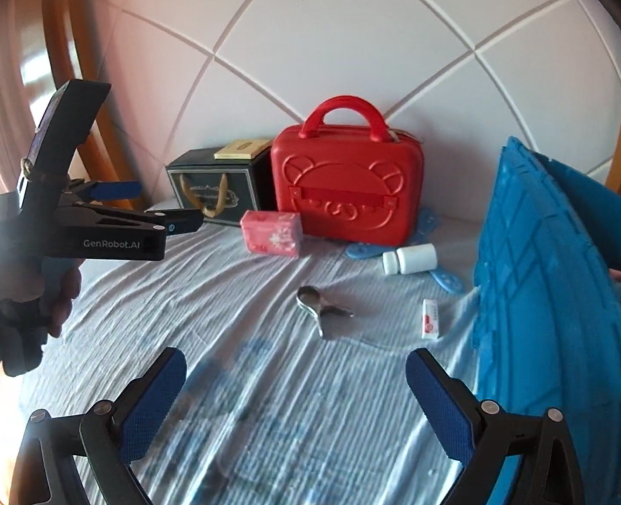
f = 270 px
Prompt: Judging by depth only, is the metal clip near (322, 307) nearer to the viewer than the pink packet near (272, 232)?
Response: Yep.

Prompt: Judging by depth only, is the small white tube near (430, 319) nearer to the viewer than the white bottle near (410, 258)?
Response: Yep.

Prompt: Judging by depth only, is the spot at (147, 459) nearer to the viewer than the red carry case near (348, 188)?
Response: Yep.

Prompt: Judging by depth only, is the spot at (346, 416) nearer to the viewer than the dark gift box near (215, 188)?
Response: Yep.

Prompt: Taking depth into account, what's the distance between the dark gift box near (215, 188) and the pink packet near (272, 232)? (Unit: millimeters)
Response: 211 millimeters.

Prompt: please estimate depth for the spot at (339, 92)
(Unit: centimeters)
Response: 52.4 centimeters.

